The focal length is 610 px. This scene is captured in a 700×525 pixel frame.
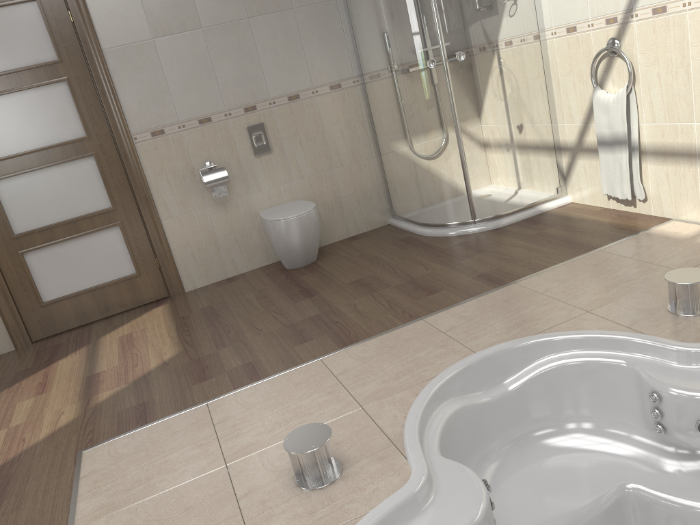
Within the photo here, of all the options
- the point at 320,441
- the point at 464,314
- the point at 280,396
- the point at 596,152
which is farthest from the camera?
the point at 596,152

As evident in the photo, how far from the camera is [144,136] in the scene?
148 inches

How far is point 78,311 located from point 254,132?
1.60 m

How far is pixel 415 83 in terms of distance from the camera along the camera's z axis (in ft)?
11.8

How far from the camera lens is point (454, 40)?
3.45 metres

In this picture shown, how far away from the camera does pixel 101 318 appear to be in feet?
12.9

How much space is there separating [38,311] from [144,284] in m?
0.64

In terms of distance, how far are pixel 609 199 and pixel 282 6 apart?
7.73 feet

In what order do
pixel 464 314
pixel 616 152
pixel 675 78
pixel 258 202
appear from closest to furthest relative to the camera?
pixel 464 314 → pixel 675 78 → pixel 616 152 → pixel 258 202

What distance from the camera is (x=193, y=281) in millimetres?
4050

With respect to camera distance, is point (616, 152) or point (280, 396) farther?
point (616, 152)

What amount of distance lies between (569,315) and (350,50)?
2.50 m

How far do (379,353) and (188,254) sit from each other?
76.7 inches

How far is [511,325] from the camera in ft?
8.09

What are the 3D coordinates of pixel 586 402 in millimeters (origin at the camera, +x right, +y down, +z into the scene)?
(876, 519, 2249)

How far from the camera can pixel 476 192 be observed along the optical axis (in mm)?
3714

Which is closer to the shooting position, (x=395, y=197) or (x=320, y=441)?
(x=320, y=441)

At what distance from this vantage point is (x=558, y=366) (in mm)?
2232

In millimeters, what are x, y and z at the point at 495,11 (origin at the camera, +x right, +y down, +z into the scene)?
(829, -1434, 3460)

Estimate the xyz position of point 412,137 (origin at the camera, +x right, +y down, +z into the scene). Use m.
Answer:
(0.39, -0.78, 3.77)

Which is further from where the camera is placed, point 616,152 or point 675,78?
point 616,152

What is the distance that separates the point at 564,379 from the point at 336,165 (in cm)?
244

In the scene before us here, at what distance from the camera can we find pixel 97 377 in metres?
3.00
